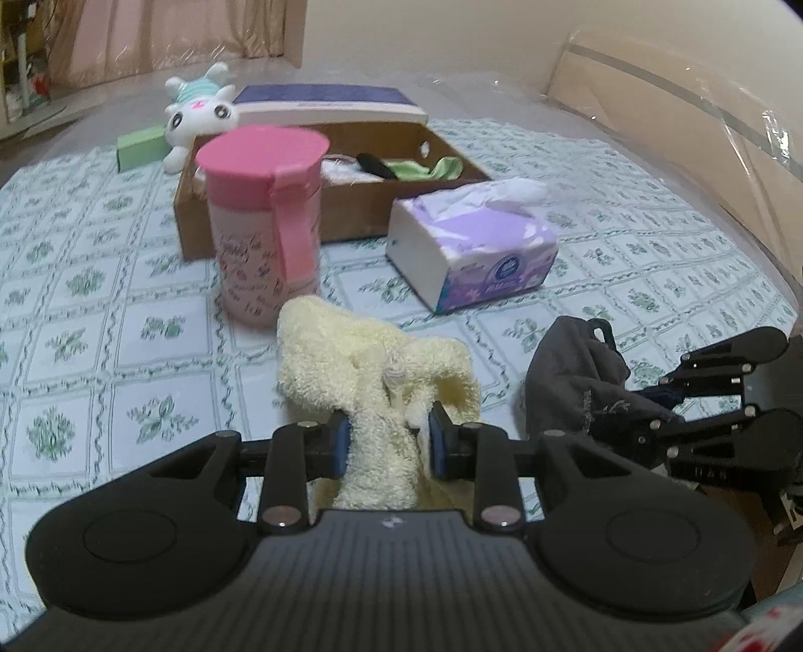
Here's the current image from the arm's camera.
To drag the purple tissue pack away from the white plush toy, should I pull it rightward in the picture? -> yes
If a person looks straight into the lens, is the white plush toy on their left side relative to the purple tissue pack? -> no
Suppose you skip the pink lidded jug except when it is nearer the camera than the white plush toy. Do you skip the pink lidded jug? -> no
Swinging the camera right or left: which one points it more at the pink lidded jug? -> left
